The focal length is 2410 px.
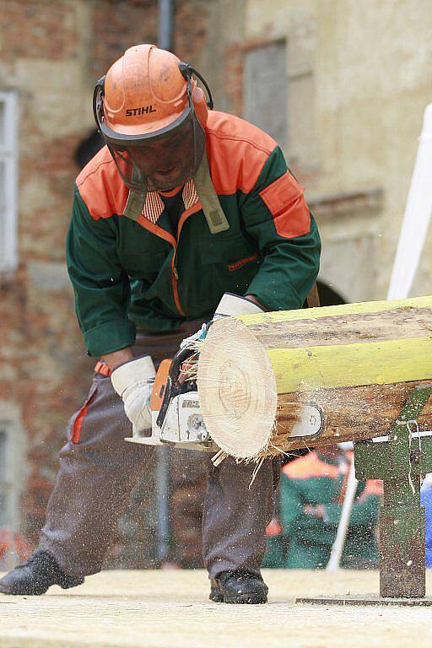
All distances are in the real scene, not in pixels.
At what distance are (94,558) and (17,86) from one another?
16.6m

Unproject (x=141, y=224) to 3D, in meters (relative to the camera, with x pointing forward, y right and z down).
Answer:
(8.38, -0.26, -0.35)

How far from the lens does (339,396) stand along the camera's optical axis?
24.4 feet

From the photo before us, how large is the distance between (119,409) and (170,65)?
1600 mm

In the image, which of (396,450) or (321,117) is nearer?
(396,450)

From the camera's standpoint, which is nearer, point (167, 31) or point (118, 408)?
point (118, 408)

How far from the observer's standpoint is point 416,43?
69.6 feet

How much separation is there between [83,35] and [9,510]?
592 centimetres

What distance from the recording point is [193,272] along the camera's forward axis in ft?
28.2

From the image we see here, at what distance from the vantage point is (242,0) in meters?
25.3

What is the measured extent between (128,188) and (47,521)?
64.4 inches

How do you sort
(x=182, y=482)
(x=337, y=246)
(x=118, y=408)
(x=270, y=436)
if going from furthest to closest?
(x=337, y=246) > (x=182, y=482) > (x=118, y=408) > (x=270, y=436)

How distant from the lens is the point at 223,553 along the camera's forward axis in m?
8.15

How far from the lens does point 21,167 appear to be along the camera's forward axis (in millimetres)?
25328

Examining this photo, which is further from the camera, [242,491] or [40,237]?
[40,237]

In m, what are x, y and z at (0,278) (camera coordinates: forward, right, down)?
(24.84, -2.22, -0.47)

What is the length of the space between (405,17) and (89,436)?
1282 centimetres

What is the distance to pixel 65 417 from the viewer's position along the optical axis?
23953 millimetres

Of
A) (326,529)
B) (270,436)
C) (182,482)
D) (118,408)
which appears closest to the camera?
(270,436)

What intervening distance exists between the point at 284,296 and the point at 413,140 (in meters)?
13.2

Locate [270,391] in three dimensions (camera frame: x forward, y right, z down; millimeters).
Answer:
(7277, 164, 202)

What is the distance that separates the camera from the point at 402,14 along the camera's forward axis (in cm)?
2145

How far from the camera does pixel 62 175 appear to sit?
25656 mm
